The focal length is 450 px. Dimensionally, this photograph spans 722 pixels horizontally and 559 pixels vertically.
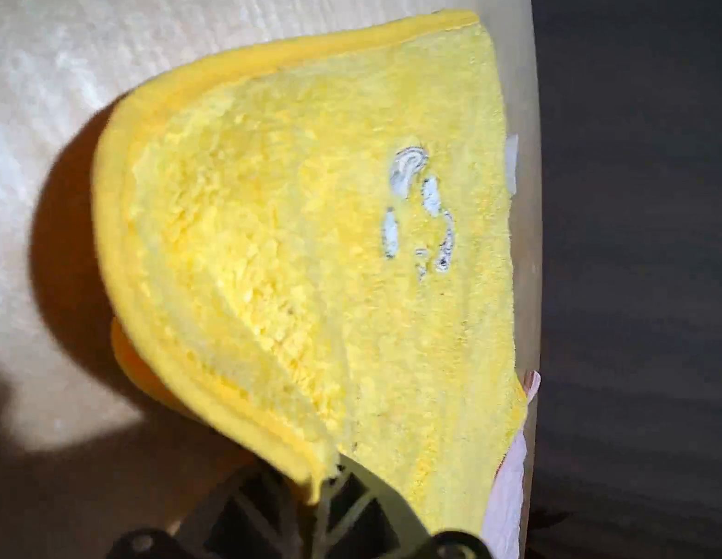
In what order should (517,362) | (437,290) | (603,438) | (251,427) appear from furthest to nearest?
(603,438) → (517,362) → (437,290) → (251,427)

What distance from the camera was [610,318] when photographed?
106.2 centimetres

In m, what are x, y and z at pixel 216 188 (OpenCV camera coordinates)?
(-0.032, -0.021, 0.101)

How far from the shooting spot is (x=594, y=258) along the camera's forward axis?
1.019m

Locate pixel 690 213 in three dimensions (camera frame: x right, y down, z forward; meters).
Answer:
(0.663, -0.141, 0.880)

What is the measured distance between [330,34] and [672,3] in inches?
35.60

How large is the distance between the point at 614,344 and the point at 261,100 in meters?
1.180

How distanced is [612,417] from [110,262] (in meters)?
1.364

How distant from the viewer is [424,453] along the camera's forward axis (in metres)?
0.217

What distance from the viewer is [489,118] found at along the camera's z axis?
10.22 inches

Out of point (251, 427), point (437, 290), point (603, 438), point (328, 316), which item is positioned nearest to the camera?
point (251, 427)

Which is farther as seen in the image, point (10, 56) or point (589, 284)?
point (589, 284)

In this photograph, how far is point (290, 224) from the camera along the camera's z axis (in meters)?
0.122

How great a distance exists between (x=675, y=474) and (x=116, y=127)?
151.8 cm

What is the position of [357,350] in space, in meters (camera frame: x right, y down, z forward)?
(-0.001, 0.024, 0.155)

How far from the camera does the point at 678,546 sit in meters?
1.239

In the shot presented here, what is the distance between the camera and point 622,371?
3.613 feet

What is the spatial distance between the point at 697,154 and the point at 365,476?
3.312 feet

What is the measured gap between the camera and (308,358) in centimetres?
12.8

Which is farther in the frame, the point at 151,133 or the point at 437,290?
the point at 437,290

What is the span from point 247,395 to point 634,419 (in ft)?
4.355

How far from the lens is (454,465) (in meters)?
0.261

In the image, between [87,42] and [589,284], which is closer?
[87,42]
